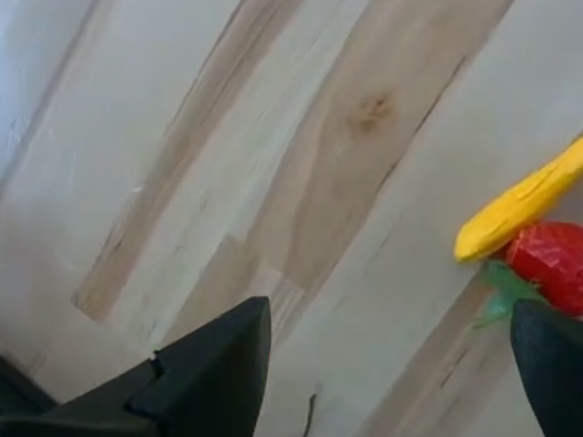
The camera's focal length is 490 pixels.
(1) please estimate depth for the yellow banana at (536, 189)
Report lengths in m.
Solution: 0.154 m
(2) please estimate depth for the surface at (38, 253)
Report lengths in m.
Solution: 0.231 m
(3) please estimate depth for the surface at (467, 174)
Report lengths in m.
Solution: 0.170 m
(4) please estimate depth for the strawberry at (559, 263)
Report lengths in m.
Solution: 0.142 m
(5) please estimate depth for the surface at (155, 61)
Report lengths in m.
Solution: 0.207 m
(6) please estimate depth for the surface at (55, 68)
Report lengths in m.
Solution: 0.222 m
